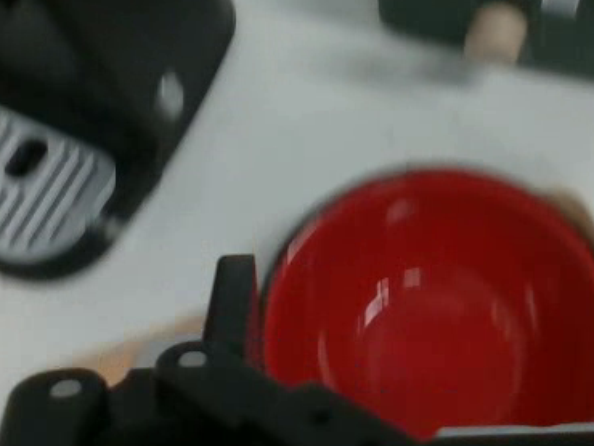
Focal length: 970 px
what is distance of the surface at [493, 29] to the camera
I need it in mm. Around 456 millimetres.
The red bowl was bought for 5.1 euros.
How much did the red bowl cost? 5.1 euros
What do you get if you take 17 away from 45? 28
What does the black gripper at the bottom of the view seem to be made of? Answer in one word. Plastic
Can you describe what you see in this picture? A shiny red bowl sits on a white surface beside a black appliance with a slotted grey tray, with part of my black gripper in view at the bottom.
